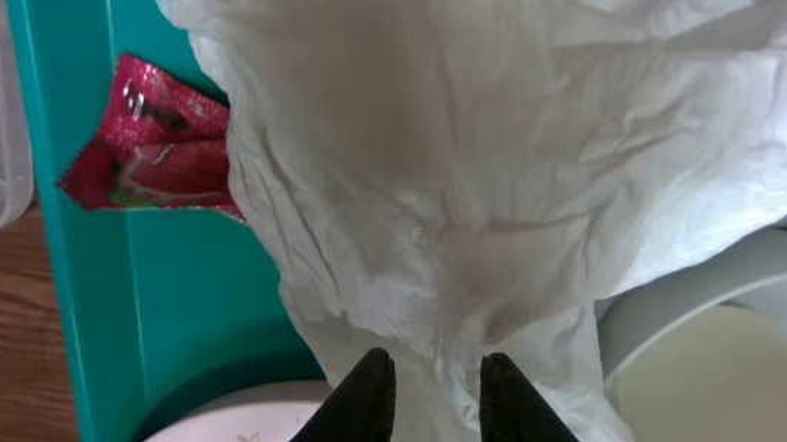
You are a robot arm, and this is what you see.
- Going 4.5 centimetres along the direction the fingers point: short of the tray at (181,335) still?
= Yes.
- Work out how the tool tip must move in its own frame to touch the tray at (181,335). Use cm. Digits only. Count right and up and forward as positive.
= [-9.2, -4.5, 6.1]
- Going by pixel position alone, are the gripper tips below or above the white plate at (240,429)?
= Above.
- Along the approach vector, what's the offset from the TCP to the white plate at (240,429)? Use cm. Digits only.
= 5.3
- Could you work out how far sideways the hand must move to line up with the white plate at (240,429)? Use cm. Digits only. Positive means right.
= -7.5
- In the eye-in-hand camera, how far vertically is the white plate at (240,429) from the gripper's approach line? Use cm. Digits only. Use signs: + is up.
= -8.4
